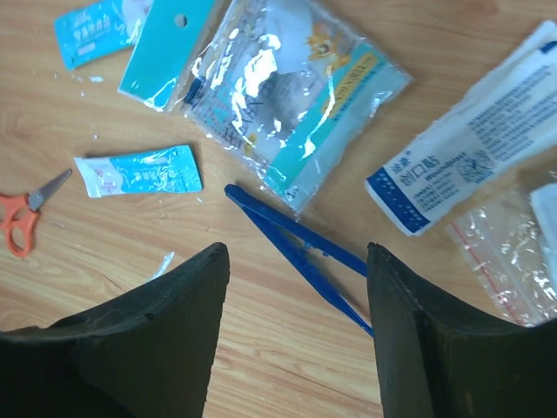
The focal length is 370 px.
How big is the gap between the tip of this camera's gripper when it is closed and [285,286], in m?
0.050

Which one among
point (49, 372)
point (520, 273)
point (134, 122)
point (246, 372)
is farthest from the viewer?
point (246, 372)

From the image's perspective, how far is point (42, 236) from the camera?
0.255 meters

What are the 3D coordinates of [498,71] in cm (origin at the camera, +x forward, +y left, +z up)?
(11.9, -7.4, 4.6)

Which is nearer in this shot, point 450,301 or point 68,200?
point 450,301

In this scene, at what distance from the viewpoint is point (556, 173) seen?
0.416 ft

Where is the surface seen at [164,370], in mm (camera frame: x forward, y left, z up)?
(88, 26, -37)

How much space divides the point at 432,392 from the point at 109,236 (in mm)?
212

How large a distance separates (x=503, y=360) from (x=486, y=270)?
4.77 inches

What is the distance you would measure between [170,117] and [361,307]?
0.431 ft

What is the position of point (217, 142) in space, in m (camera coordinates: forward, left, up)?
(0.179, 0.029, 0.031)

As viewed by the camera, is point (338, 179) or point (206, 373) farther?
point (338, 179)

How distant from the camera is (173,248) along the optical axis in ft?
0.704

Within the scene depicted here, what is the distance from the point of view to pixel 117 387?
69 millimetres

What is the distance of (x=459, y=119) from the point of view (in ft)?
0.420

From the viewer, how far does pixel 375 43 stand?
13.1 centimetres

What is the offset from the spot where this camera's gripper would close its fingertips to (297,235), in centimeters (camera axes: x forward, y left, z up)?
(2.7, -0.3, 0.5)

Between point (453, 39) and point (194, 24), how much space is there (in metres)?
0.099

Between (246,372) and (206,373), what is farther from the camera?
(246,372)

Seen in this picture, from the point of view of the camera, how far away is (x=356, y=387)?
0.657 feet

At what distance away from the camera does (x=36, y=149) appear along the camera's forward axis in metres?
0.227

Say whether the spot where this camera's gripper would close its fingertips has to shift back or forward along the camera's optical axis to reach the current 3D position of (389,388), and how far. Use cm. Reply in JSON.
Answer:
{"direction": "back", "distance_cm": 5.3}

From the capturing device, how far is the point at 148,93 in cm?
16.2

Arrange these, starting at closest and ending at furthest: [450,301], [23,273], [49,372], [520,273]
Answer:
[49,372] < [450,301] < [520,273] < [23,273]

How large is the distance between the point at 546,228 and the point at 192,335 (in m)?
0.120

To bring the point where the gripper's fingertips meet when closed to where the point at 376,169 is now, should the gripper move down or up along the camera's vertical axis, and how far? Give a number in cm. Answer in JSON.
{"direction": "up", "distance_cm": 3.4}

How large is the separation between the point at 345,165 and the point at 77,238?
0.179 m
